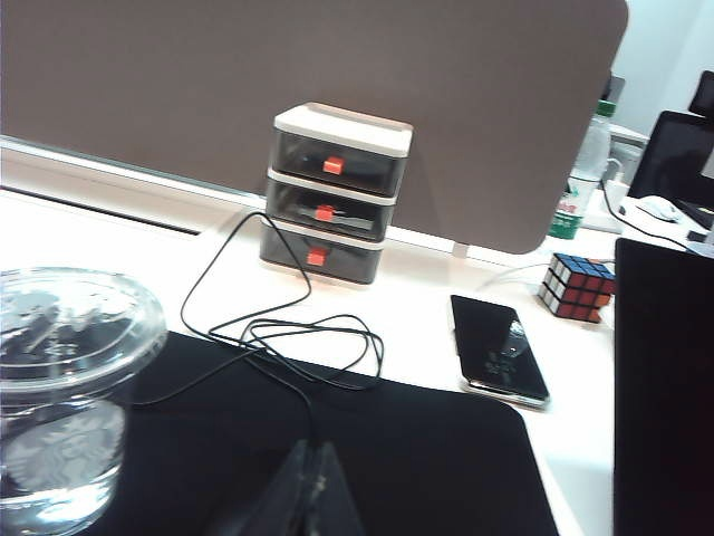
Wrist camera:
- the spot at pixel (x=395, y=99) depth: 24 inches
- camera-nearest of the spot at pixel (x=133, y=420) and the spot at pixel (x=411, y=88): the spot at pixel (x=133, y=420)
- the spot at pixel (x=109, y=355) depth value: 8 inches
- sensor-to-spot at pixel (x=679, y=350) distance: 12 inches
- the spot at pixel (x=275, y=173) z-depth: 20 inches
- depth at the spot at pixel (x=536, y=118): 24 inches
